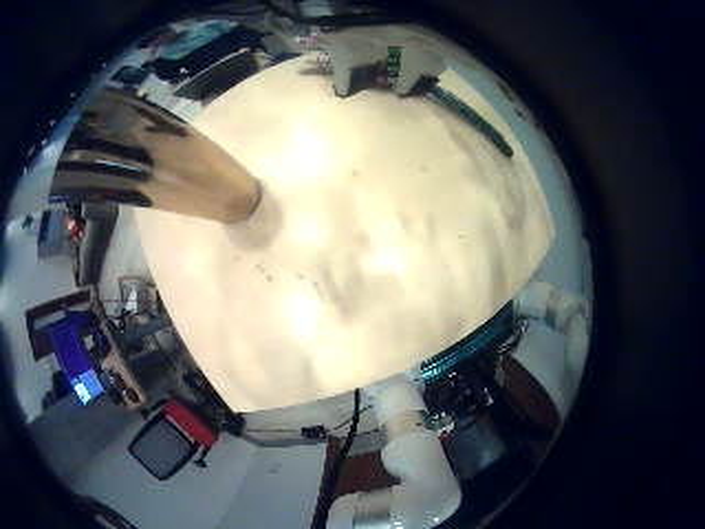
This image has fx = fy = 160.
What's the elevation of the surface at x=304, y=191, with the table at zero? approx. 0.0 cm
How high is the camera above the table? approx. 26.4 cm
